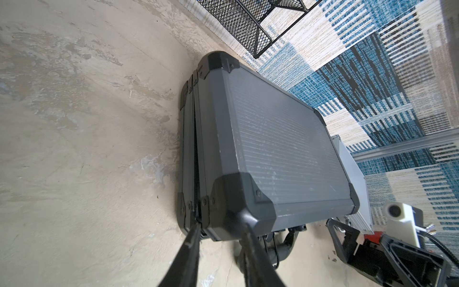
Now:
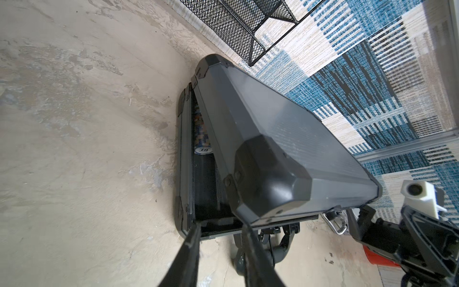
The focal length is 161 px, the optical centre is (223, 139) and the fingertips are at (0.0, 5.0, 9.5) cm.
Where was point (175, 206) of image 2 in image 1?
[178, 203]
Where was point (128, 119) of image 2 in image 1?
[128, 112]
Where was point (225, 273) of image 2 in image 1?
[228, 271]
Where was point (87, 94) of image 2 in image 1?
[85, 85]
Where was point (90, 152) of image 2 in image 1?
[89, 145]
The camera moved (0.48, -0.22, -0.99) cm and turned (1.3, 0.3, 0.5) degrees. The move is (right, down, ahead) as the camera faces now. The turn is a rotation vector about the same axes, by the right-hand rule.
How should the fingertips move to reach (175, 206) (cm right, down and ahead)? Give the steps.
Match in image 1: (178, 203)
Lens distortion: small
Without the rotation = (178, 203) rotated by (-1.3, -0.3, -0.5) degrees = (177, 208)
Disparity in x = 177 - 175 = 2 px, too small to triangulate
Depth ≈ 21.5 cm
Right of the camera ≈ -6.3 cm
Down from the camera ≈ 8.4 cm
From the fingertips = (right, down, depth) - fingertips = (-6.3, 8.4, 21.5) - (0.0, 5.0, 9.5) = (-6.3, 3.4, 12.0) cm
Between the fingers? no
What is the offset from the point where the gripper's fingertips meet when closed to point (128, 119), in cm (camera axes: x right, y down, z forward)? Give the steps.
Match in image 1: (128, 112)
Lens distortion: small
Without the rotation = (128, 112) rotated by (-1.3, -0.3, -0.5) degrees = (127, 116)
Disparity in y = 116 - 119 = -3 px, too small to triangulate
Depth ≈ 22.7 cm
Right of the camera ≈ -13.3 cm
Down from the camera ≈ -2.6 cm
From the fingertips = (right, down, depth) - fingertips = (-13.3, -2.6, 22.7) - (0.0, 5.0, 9.5) = (-13.3, -7.6, 13.2) cm
Between the fingers? no
